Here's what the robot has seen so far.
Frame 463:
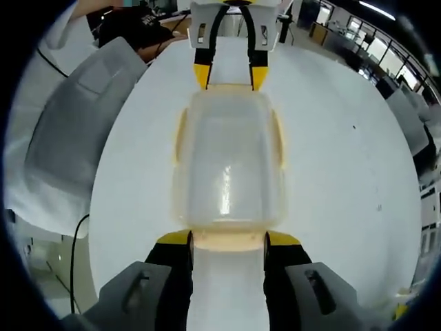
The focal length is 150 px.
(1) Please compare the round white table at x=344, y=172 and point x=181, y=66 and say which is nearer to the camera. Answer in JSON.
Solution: {"value": "round white table at x=344, y=172"}
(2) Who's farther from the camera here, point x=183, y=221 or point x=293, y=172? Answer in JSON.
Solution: {"value": "point x=293, y=172"}
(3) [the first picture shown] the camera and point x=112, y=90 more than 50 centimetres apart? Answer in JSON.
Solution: {"value": false}
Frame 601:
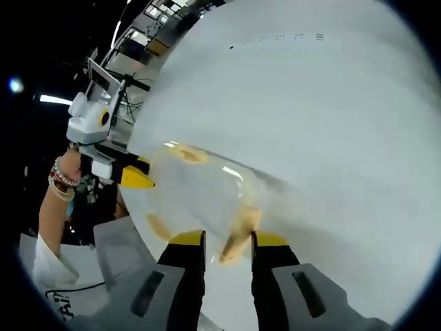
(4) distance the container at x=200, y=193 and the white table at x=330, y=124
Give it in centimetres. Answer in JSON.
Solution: {"value_cm": 22}
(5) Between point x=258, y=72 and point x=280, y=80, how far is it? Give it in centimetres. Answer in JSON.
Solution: {"value_cm": 5}
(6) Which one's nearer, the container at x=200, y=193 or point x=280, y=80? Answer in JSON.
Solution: {"value": "point x=280, y=80"}
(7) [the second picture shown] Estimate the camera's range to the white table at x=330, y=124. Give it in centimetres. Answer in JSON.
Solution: {"value_cm": 14}
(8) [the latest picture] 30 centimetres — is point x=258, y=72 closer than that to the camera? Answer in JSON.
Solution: {"value": true}
